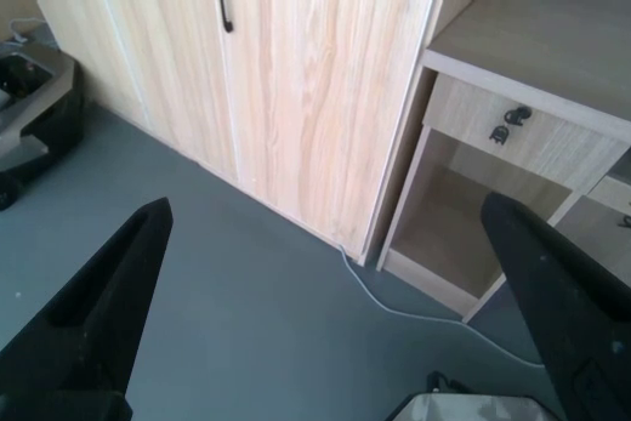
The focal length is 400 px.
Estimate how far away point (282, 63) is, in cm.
83.6
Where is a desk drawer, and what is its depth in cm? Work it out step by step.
Location: (550, 146)
Endpoints: (513, 163), (533, 110)
Apparent size = sqrt((533 - 513)**2 + (163 - 110)**2) = 57 px
Actual size ~ 9.8 cm
Depth = focal length * actual size / apparent size = 400 * 9.8 / 57 = 68.8 cm
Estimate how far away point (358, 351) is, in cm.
106.4
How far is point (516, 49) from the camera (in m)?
0.677
